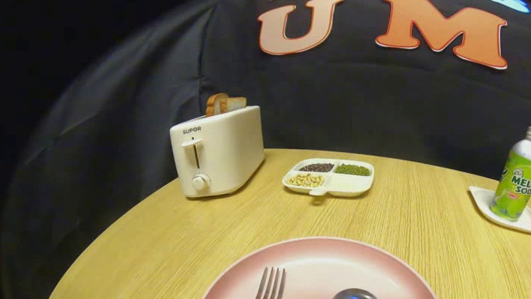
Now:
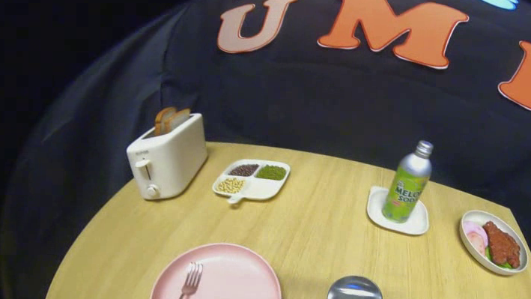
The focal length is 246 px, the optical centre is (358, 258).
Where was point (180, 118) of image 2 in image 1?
[237, 103]
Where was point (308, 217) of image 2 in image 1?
[417, 214]
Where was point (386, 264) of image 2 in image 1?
[524, 264]
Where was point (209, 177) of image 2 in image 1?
[273, 175]
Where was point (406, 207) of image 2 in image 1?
[523, 200]
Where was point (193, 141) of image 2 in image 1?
[252, 131]
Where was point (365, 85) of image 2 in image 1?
[431, 85]
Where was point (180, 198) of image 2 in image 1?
[237, 196]
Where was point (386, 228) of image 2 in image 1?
[504, 226]
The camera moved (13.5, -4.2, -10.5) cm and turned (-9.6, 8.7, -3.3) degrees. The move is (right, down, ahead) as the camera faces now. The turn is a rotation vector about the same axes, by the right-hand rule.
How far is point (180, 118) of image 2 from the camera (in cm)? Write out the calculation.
In image 1: (237, 103)
Lens distortion: too large to triangulate
Estimated depth ≈ 33.0 cm
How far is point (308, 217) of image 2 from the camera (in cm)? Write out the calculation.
In image 1: (417, 214)
Lens distortion: too large to triangulate
Estimated depth ≈ 45.0 cm
